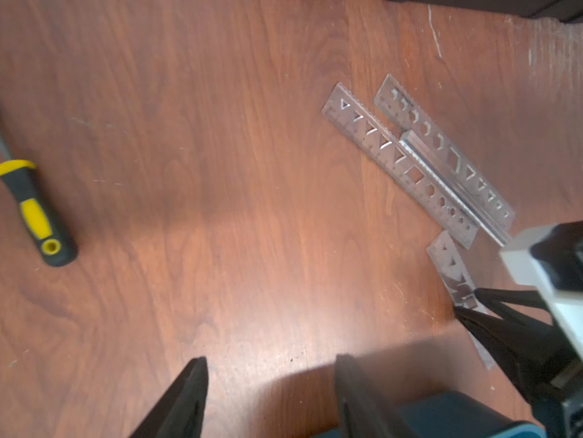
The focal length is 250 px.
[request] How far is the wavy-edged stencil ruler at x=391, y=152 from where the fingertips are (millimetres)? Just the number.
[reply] 207
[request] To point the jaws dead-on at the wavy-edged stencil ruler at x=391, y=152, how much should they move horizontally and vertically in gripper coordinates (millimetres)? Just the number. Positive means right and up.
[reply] (111, 39)
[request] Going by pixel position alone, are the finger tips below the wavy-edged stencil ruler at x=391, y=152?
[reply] yes
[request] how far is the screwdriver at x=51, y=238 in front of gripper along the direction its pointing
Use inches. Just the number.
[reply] 2.4
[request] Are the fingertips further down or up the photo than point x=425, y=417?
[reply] up
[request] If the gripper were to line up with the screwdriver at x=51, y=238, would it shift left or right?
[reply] left
